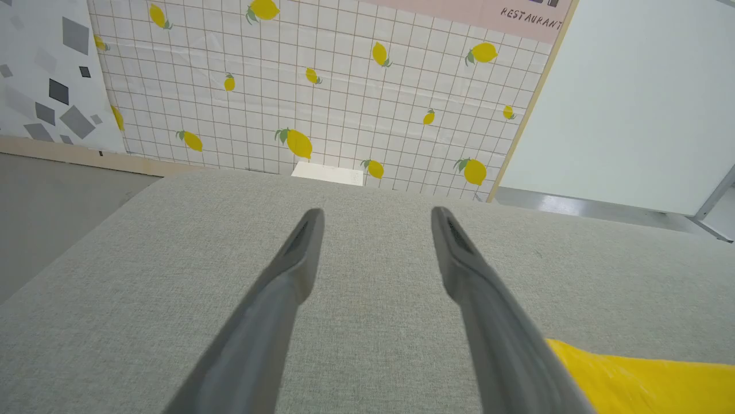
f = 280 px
**the spot at (329, 333) vs the spot at (265, 104), which is further away**
spot at (265, 104)

**dist the spot at (211, 317) to the garment at (631, 379) in centimetres? Digits only.**
32.9

**From this vantage point, how far off is the garment at (631, 379) in centimetres? Digits only.**
20.3

